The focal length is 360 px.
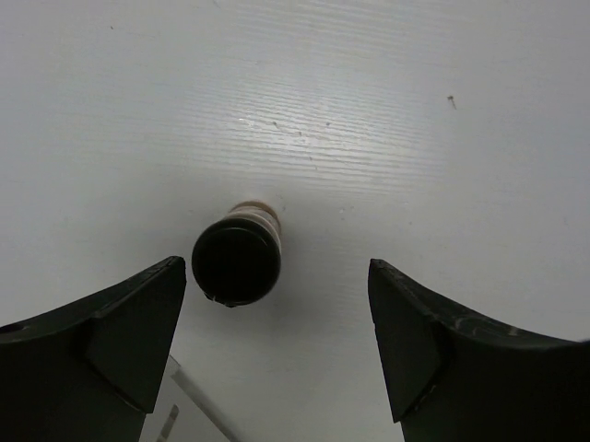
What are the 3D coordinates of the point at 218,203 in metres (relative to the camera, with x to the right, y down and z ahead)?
(-0.051, -0.016, 0.263)

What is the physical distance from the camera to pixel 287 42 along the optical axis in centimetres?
24.7

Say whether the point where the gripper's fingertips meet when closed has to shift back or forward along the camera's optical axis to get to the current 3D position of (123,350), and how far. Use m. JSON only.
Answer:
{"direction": "back", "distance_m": 0.053}

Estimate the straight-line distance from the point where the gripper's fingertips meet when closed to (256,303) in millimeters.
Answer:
134

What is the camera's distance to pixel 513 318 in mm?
279

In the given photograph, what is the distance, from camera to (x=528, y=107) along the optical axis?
10.04 inches

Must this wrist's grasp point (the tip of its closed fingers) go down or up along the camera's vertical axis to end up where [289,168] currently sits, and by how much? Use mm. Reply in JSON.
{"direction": "up", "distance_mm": 57}

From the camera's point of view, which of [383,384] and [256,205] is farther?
[383,384]

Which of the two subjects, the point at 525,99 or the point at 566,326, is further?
the point at 566,326

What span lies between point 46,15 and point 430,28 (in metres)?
0.261

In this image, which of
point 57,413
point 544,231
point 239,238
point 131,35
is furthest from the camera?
point 544,231

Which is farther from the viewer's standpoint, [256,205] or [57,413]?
[256,205]

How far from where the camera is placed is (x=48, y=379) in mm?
67

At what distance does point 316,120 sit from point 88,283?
0.208 metres

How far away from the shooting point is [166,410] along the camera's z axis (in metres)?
0.239

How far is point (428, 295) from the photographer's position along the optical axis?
3.98 inches

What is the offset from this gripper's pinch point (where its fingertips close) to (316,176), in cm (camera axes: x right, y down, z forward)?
(2.6, -5.1, 11.1)

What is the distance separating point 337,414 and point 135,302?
0.243 metres

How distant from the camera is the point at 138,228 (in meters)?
0.265

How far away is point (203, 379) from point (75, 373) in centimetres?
22.9

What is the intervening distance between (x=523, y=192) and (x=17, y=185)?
0.370 m

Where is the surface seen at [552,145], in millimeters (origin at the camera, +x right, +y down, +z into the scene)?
(192, -57, 259)

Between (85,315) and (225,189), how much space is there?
0.183m

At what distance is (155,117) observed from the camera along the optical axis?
254mm

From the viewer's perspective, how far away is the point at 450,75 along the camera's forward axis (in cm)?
25.1

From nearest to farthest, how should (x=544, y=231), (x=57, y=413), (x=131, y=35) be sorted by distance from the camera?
(x=57, y=413), (x=131, y=35), (x=544, y=231)

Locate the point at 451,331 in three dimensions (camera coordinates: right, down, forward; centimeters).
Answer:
(3.4, 2.2, 7.4)
